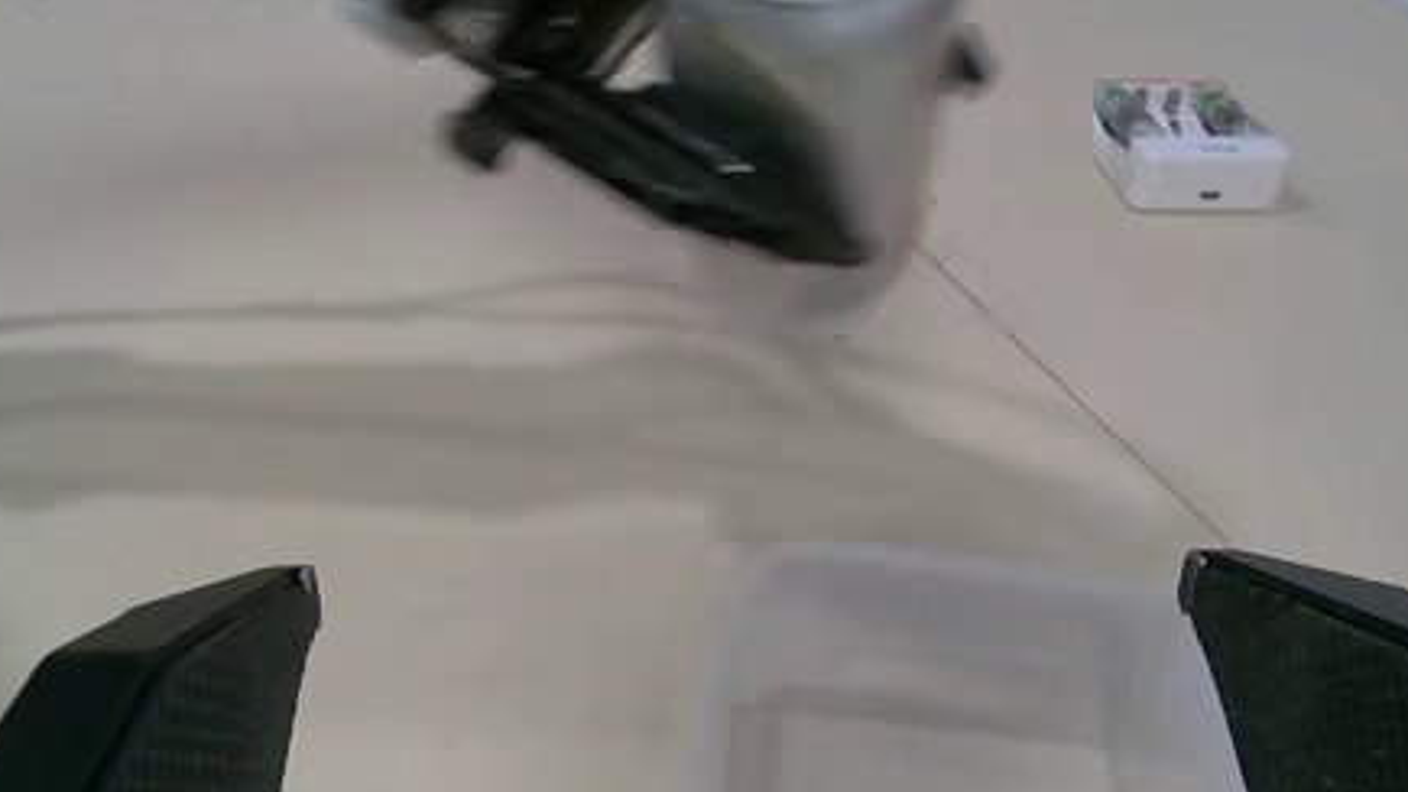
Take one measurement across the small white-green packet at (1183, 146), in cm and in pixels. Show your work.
True size ≈ 7.7 cm
Edges: (1094, 146), (1286, 146)
Size in the image = 1286 - 1094 = 192 px
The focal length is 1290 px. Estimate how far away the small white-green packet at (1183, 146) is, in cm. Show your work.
Depth = focal length * true size / size in the image = 1290 * 7.7 / 192 = 51.7 cm
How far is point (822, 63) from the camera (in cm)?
21.1
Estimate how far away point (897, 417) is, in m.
0.42
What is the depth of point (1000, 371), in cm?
44.8
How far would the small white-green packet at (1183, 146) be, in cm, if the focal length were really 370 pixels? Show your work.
Depth = focal length * true size / size in the image = 370 * 7.7 / 192 = 14.8 cm
